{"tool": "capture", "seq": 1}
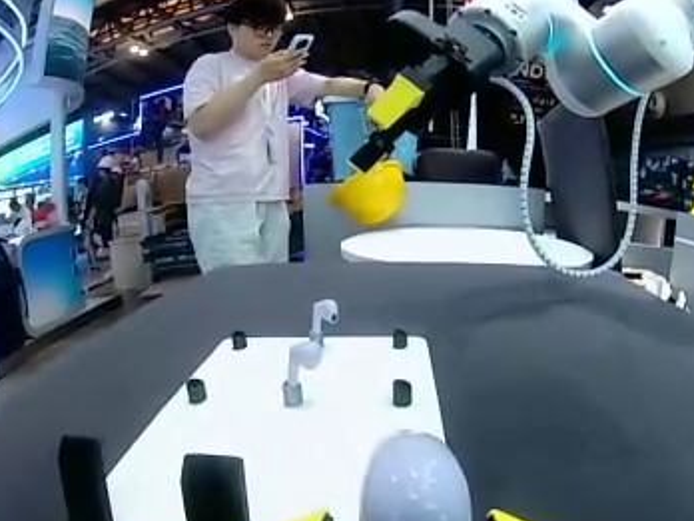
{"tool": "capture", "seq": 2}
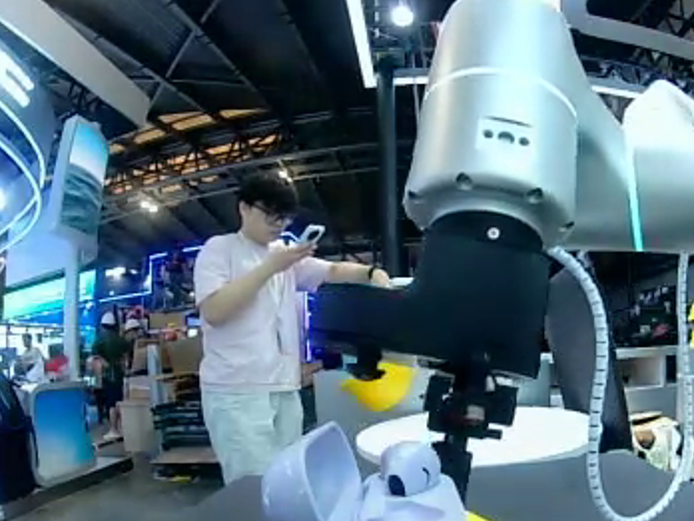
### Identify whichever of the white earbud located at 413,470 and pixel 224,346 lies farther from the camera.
pixel 224,346

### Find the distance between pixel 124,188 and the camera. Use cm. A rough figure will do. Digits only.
615

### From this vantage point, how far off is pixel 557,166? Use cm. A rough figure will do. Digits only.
19

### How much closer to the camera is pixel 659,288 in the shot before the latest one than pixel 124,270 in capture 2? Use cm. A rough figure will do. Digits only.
510

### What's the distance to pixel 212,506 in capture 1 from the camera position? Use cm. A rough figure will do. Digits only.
10

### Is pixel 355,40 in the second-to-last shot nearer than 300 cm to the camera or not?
nope

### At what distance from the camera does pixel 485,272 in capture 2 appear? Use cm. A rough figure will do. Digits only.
18

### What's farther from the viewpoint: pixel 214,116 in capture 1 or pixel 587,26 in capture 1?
pixel 214,116 in capture 1

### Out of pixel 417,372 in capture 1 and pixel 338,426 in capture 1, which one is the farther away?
pixel 417,372 in capture 1

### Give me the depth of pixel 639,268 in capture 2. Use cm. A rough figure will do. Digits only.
487

